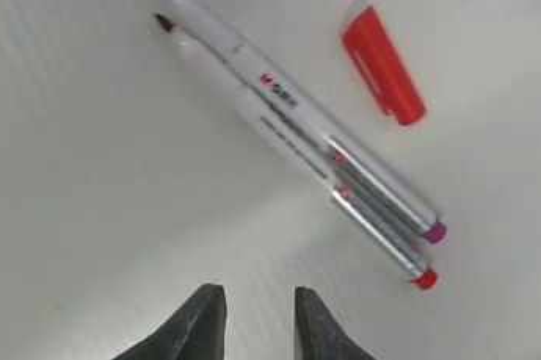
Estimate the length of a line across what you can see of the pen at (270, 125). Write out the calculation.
Actual size ≈ 13.6 cm
Endpoints: (157, 15), (433, 284)
Size in the image = sqrt((433 - 157)^2 + (284 - 15)^2) = 385 px
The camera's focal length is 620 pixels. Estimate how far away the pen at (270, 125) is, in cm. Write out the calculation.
Distance = focal length * actual size / size in the image = 620 * 13.6 / 385 = 21.9 cm
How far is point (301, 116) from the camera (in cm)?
20.9
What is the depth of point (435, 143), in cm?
22.7
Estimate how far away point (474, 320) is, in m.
0.246
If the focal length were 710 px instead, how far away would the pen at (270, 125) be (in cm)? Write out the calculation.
Distance = focal length * actual size / size in the image = 710 * 13.6 / 385 = 25.1 cm
